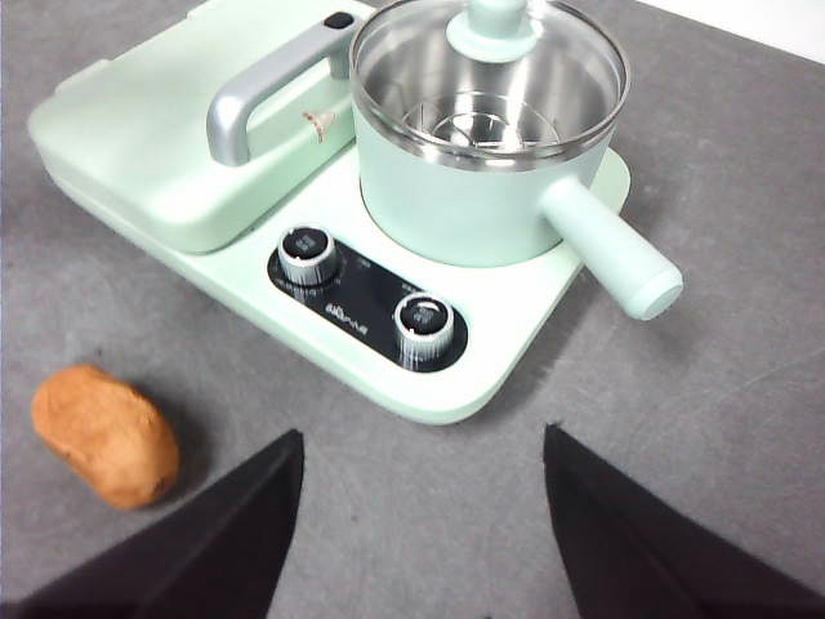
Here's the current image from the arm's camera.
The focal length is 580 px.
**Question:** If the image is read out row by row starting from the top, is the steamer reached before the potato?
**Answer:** yes

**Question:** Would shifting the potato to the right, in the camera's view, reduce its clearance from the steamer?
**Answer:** yes

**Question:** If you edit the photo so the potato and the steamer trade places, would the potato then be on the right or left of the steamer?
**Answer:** right

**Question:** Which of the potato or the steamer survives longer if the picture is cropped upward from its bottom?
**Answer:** the steamer

